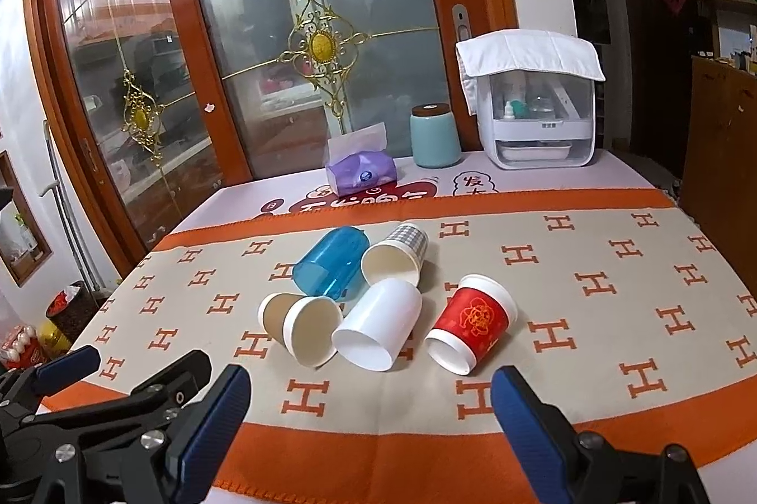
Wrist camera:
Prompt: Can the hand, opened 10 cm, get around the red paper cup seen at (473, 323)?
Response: Yes.

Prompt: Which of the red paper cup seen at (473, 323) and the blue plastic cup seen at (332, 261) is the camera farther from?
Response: The more distant is the blue plastic cup.

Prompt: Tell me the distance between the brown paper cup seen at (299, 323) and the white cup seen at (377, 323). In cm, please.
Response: Somewhere around 7.6 cm.

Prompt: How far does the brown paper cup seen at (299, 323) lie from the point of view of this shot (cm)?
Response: 32.5 cm.

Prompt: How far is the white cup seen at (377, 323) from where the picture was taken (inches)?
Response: Looks like 12.4 in.

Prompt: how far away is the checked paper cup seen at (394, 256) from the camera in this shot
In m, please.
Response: It's about 0.397 m away.

